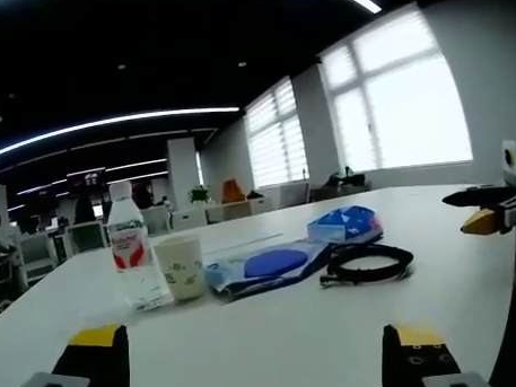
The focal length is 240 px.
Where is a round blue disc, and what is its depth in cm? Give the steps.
Pixel: (273, 263)
Edges: (245, 265), (306, 260)
Size in pixels = √((306 - 245)² + (265 - 260)²) = 61 px
Real size ≈ 9.8 cm
Depth = focal length · real size / size in pixels = 240 · 9.8 / 61 = 38.6 cm
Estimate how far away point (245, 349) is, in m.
0.191
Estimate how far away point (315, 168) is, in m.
3.331
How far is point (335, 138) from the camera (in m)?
2.905
